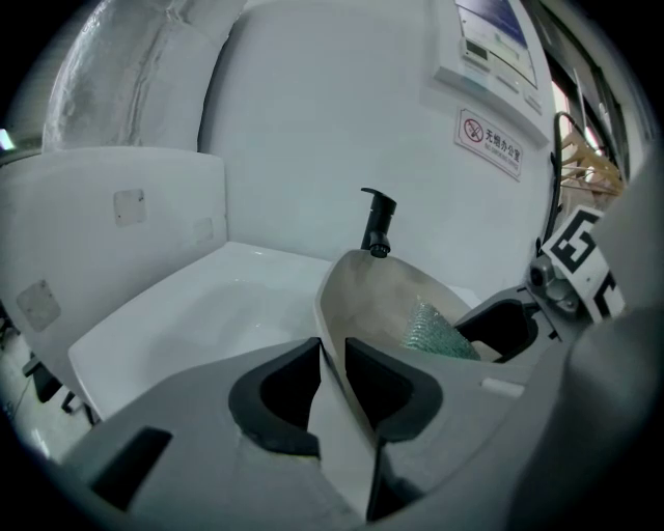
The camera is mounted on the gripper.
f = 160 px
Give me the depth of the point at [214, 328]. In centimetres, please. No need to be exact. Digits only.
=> 20
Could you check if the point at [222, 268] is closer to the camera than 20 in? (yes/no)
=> yes
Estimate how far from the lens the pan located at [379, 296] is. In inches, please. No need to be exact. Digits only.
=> 10
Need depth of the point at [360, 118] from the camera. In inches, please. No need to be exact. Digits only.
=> 11
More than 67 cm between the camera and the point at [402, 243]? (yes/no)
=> no
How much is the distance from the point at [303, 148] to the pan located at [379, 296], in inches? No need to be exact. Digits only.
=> 14
